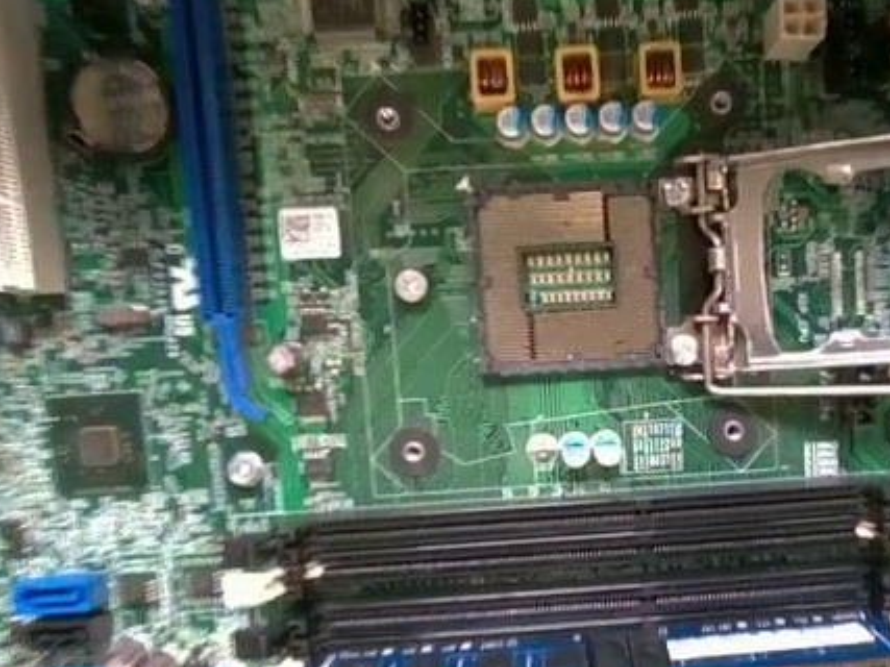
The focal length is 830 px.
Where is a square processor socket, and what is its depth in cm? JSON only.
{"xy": [570, 292], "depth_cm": 19.0}
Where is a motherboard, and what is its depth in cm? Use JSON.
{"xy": [342, 286], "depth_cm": 18.8}
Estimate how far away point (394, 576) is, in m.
0.190
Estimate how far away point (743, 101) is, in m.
0.187
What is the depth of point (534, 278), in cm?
18.9
